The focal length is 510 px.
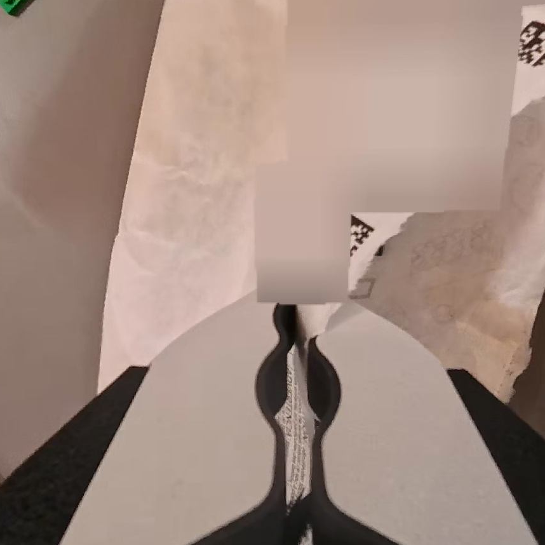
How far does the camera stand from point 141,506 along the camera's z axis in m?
0.068

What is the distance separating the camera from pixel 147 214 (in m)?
0.191

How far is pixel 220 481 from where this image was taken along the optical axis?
7.2 cm

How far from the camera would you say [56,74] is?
0.680ft

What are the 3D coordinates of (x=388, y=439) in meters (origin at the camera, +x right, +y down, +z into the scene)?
(0.019, 0.027, 0.078)

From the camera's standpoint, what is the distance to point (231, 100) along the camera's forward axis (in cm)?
18.4

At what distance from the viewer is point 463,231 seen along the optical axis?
15.8 centimetres

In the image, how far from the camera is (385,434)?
0.260 ft

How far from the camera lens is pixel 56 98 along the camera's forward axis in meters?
0.209

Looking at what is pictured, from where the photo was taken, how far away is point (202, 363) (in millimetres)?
96
